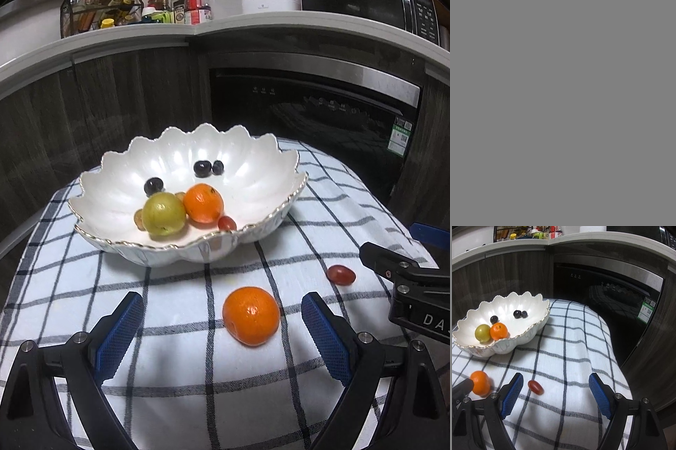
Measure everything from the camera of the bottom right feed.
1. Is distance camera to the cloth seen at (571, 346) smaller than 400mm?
yes
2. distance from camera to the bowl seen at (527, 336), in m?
approximately 0.187m
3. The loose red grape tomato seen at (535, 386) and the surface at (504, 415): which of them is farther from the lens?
the loose red grape tomato seen at (535, 386)
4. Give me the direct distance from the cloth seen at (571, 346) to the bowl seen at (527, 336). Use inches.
approximately 4.1in
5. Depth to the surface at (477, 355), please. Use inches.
approximately 6.1in
